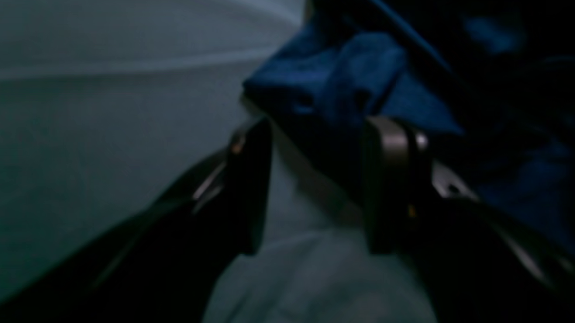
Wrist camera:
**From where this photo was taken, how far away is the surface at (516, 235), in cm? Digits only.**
5.7

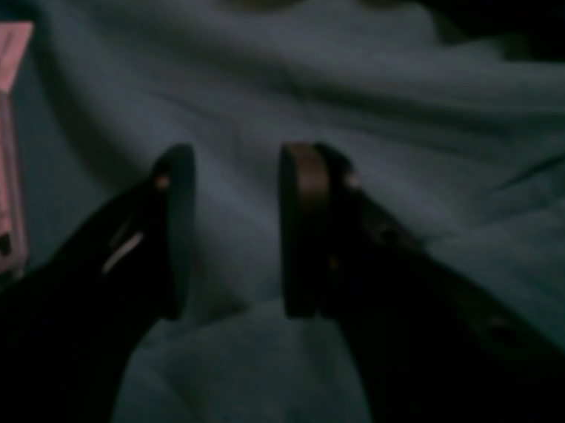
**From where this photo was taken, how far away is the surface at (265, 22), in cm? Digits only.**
23.8

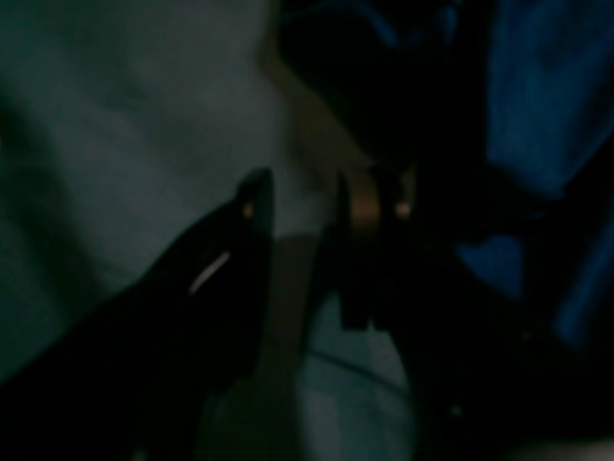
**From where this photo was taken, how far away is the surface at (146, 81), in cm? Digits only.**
13.6

